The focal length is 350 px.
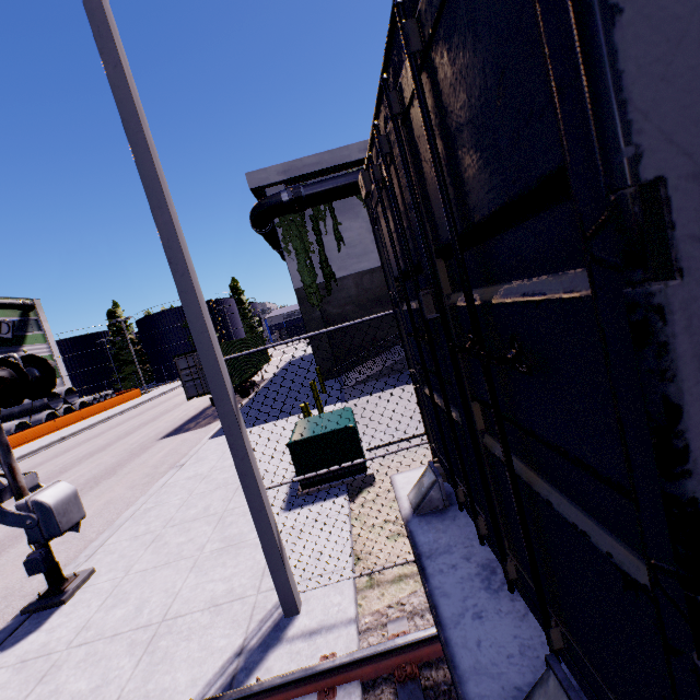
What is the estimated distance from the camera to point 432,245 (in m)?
1.65

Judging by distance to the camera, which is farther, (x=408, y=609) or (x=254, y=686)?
(x=408, y=609)

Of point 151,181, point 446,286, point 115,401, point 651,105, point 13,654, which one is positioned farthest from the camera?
point 115,401

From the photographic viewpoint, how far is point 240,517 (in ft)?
21.2

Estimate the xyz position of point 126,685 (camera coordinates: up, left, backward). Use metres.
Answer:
(-3.50, 2.34, -3.65)

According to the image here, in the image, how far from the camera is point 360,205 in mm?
17766

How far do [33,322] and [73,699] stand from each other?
172 ft

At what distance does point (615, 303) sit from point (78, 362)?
79.2m

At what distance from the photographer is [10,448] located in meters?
5.42

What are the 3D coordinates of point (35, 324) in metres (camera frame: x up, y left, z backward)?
(3.10, 37.96, -42.25)

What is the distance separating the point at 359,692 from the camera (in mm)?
2959

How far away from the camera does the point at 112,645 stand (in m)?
4.25

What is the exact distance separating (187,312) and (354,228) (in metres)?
15.6

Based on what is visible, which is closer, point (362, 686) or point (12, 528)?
point (362, 686)

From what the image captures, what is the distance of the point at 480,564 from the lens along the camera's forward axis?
2.05m

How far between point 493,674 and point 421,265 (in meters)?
1.89

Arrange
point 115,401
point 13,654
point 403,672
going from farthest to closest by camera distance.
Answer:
point 115,401, point 13,654, point 403,672

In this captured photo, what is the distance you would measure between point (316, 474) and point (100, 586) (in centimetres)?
448

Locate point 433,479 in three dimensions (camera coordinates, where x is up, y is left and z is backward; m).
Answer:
(-1.00, -0.64, -2.69)

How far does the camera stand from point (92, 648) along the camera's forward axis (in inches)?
169

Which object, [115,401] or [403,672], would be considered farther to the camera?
[115,401]

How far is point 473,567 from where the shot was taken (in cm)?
205

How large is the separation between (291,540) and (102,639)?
99.1 inches
